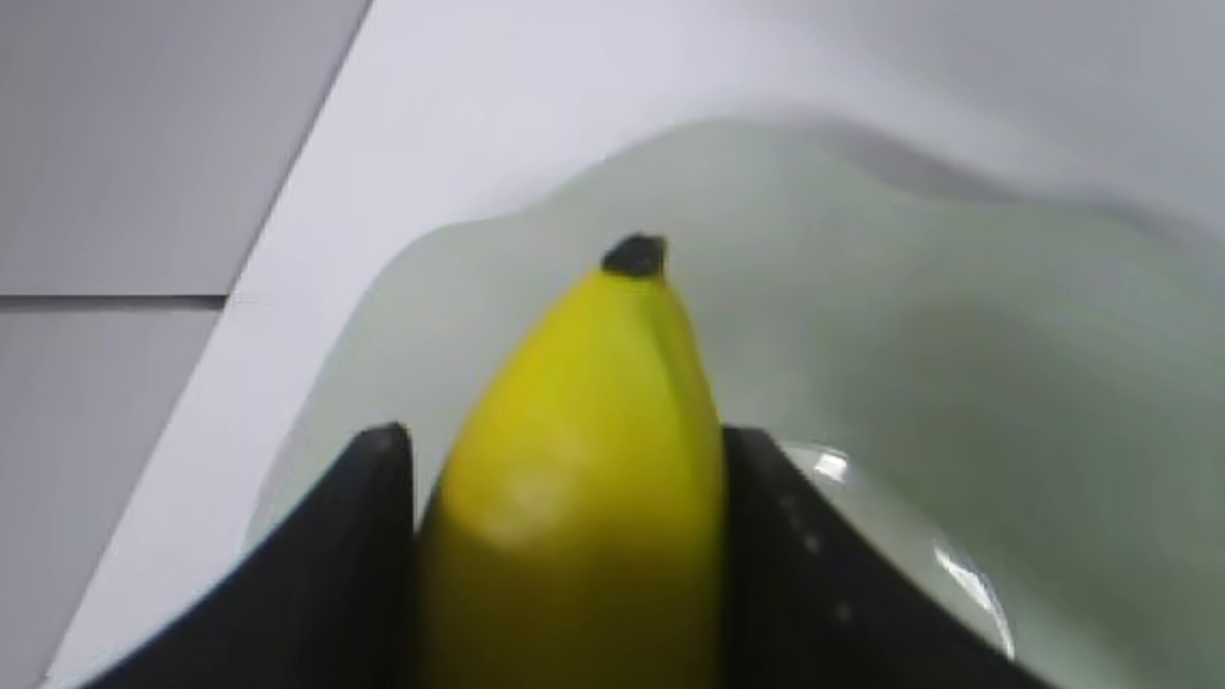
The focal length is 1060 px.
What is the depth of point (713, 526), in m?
0.103
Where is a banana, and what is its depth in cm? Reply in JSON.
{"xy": [571, 543], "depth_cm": 9.6}
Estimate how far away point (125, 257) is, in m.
0.278
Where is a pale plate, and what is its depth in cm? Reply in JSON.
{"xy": [924, 390], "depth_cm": 21.5}
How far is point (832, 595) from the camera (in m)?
0.083
